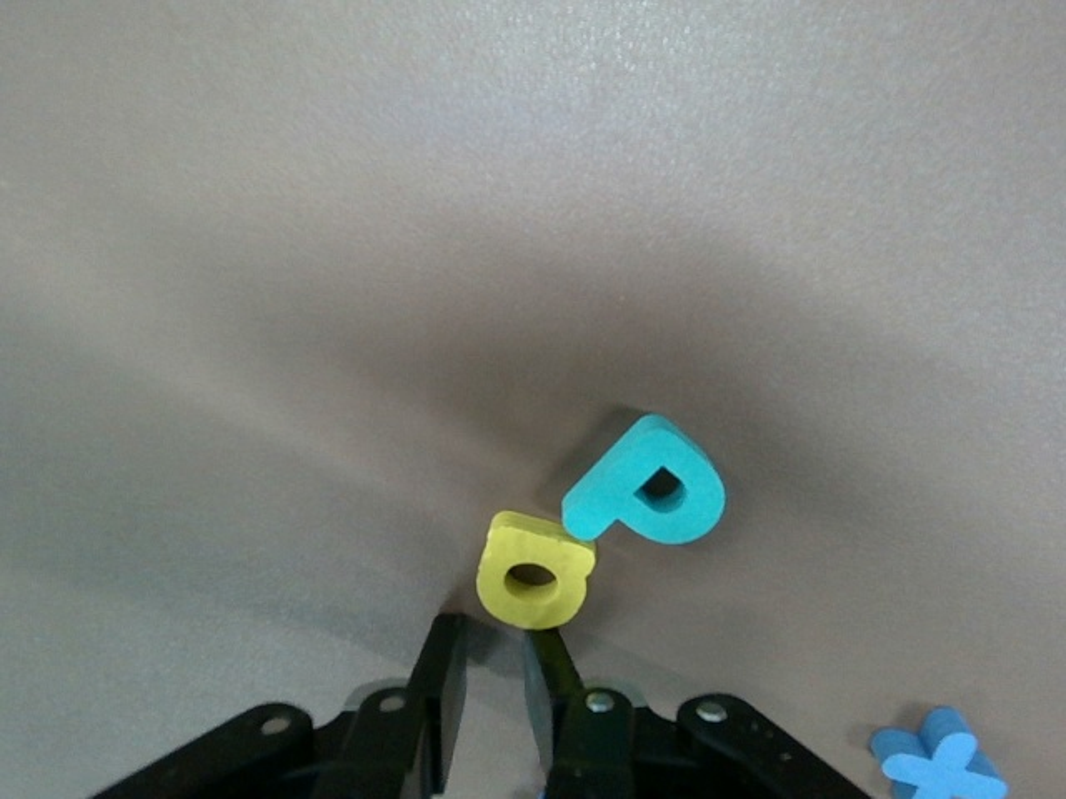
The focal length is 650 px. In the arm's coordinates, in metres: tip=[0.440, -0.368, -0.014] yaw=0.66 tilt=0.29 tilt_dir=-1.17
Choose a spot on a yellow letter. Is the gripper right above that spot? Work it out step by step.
Yellow letter: at (523, 540)
Going straight down, the gripper lands at: (497, 650)
Error right in the image ≈ 0.009 m
Error up in the image ≈ 0.042 m
Image right, in the arm's axes = (cos(yaw), sin(yaw)) = (cos(0.66), sin(0.66)) = (0.790, 0.613)
Image up, in the arm's axes = (-sin(yaw), cos(yaw)) = (-0.613, 0.790)
Move = error right * image right + error up * image up = 0.009 * (0.790, 0.613) + 0.042 * (-0.613, 0.790) = (-0.019, 0.039) m
Goal = tip + move = (0.440, -0.368) + (-0.019, 0.039) = (0.421, -0.329) m
Length of the move = sqrt((-0.019)^2 + 0.039^2) = 0.043 m
Lined up (within 0.02 m)? 0.043 >= 0.02, so no
